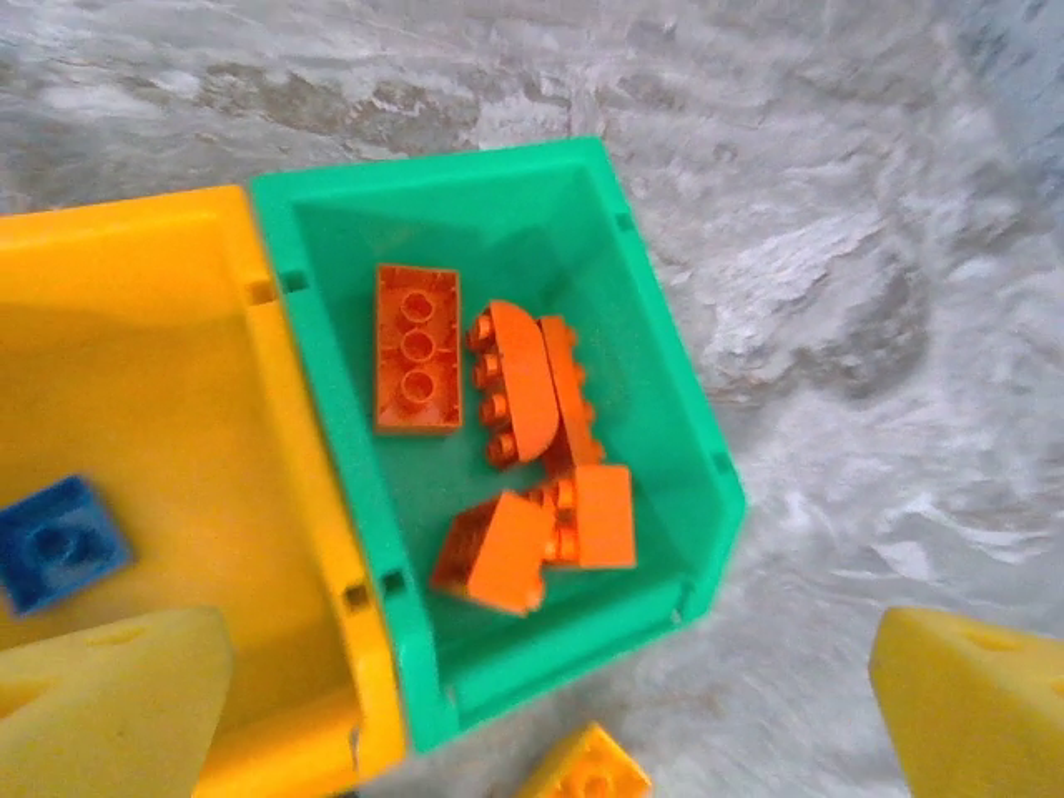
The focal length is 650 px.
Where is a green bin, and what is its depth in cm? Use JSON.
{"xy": [549, 233], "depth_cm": 26.5}
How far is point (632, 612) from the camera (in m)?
0.23
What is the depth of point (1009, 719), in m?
0.07
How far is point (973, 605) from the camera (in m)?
0.34
